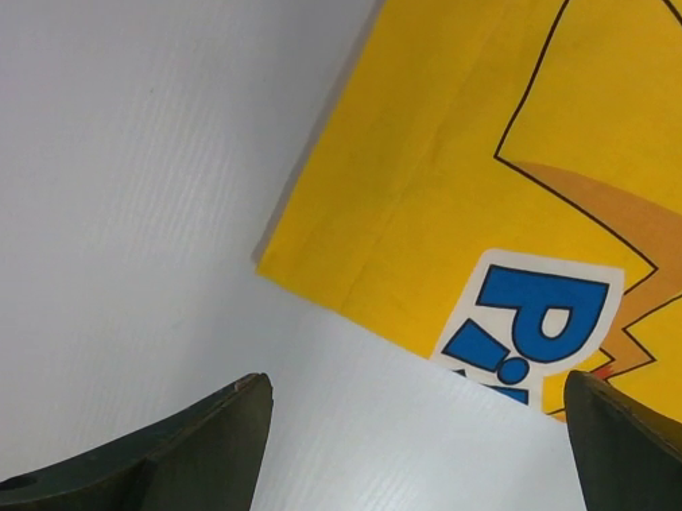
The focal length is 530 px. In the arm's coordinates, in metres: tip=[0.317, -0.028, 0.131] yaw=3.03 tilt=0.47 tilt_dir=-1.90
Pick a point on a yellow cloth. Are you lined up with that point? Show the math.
Yellow cloth: pixel (640, 140)
Spot straight below the gripper: (392, 263)
Offset right in the picture ≈ 0.112 m
Offset up in the picture ≈ 0.056 m
Picture right, in the arm's axes = (cos(yaw), sin(yaw)) = (cos(3.03), sin(3.03)) = (-0.994, 0.111)
Picture up, in the arm's axes = (-sin(yaw), cos(yaw)) = (-0.111, -0.994)
Move = offset right × picture right + offset up × picture up = 0.112 × (-0.994, 0.111) + 0.056 × (-0.111, -0.994) = (-0.118, -0.043) m
Goal = tip + move = (0.317, -0.028) + (-0.118, -0.043) = (0.199, -0.071) m
Distance to move = √((-0.118)² + (-0.043)²) = 0.126 m
Lined up (within 0.02 m)? 0.126 ≥ 0.02, so no
